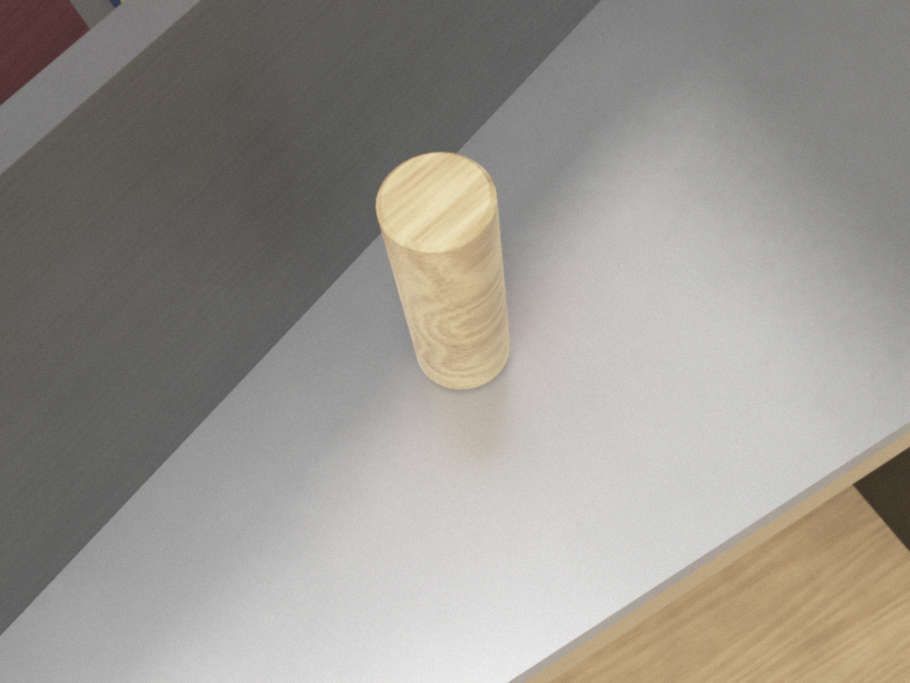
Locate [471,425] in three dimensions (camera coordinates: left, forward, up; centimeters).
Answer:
(-0.5, 28.3, -2.4)

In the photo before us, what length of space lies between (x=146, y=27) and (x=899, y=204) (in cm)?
22.6

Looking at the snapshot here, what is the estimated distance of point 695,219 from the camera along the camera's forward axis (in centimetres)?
30.8

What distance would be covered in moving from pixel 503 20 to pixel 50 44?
134 millimetres

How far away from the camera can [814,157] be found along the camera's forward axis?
315 millimetres

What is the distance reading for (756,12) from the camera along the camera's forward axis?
344mm

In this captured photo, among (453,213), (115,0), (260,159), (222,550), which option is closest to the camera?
(453,213)

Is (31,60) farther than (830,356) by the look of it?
No

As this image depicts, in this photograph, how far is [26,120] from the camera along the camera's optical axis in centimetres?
19.1

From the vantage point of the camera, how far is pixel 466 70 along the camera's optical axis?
0.998 ft

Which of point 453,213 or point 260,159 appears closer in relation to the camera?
point 453,213

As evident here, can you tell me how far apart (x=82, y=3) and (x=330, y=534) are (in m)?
0.232

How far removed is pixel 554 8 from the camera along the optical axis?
32.8cm

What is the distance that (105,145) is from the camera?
0.202m

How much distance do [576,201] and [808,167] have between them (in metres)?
0.074

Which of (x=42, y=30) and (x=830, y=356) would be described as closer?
(x=42, y=30)

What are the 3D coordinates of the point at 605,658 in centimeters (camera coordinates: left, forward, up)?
(-15.6, 102.4, -32.8)

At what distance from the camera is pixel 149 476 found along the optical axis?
284 millimetres

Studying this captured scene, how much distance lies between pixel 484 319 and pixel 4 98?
0.127 metres

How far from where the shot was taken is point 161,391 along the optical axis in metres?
0.266

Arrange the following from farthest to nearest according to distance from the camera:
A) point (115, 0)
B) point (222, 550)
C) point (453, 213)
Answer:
point (115, 0), point (222, 550), point (453, 213)

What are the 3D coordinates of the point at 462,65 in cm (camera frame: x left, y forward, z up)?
(-0.2, 30.0, 8.4)

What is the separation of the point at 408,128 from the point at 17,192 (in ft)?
0.428
